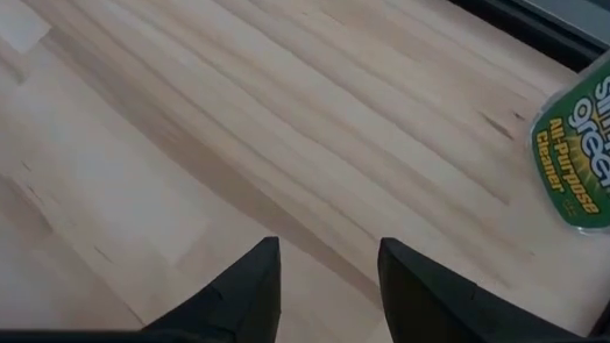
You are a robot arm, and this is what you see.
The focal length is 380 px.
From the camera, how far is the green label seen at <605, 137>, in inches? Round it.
Approx. 9 in.

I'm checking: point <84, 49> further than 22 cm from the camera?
Yes.

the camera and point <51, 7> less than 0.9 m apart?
Yes.

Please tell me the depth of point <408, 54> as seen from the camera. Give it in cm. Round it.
Approx. 35 cm.

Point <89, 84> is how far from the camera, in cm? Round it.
Approx. 36 cm.

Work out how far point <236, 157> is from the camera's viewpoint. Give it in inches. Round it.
Approx. 13 in.

